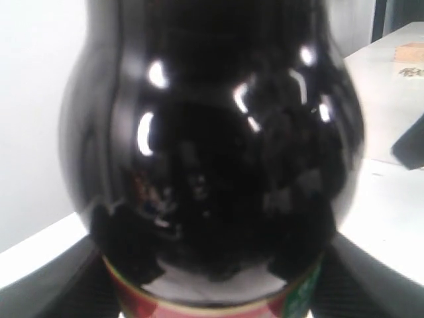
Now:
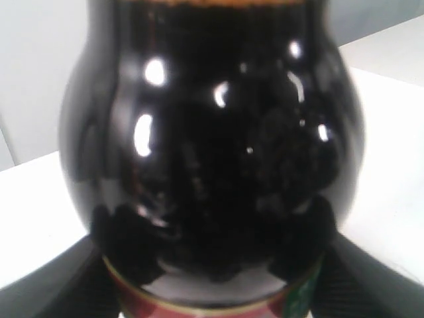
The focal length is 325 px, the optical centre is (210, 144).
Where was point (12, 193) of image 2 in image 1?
out of view
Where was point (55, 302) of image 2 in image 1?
on the gripper
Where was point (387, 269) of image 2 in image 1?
on the gripper
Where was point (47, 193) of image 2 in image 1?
out of view
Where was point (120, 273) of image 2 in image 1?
on the gripper
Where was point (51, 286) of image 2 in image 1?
on the gripper
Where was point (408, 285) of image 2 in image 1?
on the gripper
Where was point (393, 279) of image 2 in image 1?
on the gripper
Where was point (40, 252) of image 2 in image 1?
out of view
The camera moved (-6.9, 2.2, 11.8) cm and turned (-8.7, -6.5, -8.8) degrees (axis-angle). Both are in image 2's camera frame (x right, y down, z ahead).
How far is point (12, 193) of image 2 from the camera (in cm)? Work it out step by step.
In image 1: out of view, so can't triangulate
Depth ~ 32.2 cm
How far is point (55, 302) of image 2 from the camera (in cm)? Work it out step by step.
In image 1: it moves with the camera, so can't triangulate
Depth ~ 6.3 cm
